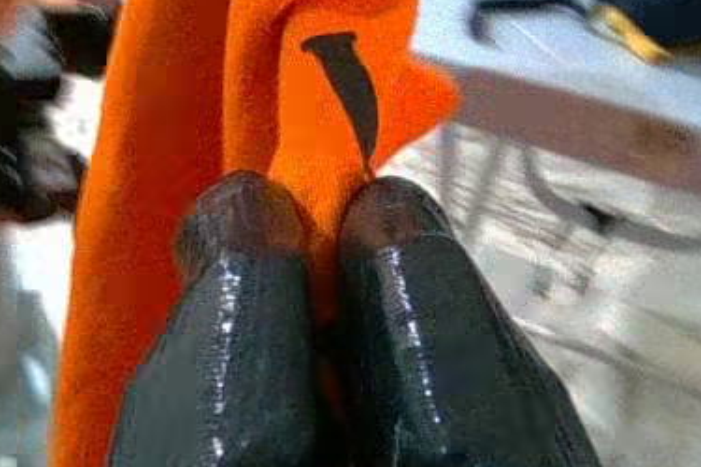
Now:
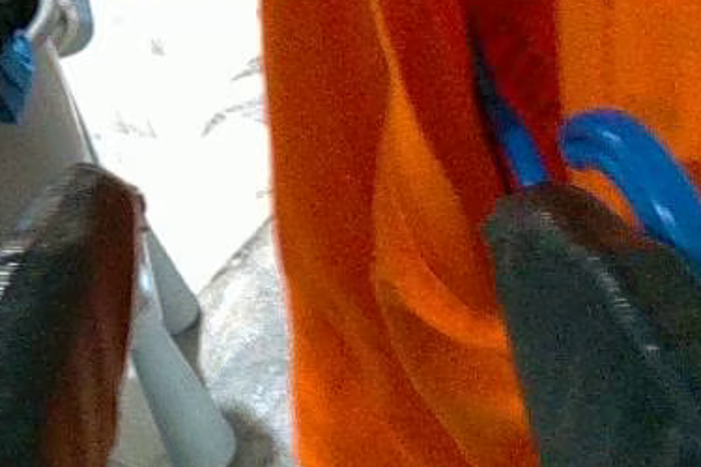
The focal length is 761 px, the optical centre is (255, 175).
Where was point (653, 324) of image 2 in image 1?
on the gripper
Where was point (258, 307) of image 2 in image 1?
hidden
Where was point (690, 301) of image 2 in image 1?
on the gripper
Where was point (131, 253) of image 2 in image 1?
on the gripper
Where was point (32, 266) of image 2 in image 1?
on the gripper
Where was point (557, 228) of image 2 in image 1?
on the gripper
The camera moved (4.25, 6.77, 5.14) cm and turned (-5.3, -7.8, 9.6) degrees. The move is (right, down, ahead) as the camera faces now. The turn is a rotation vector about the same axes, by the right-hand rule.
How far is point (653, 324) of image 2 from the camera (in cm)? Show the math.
Same point in image 1: it moves with the camera, so can't triangulate
Depth ≈ 6.4 cm
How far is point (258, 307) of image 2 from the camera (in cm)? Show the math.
Same point in image 1: hidden, so can't triangulate
Depth ≈ 111.4 cm
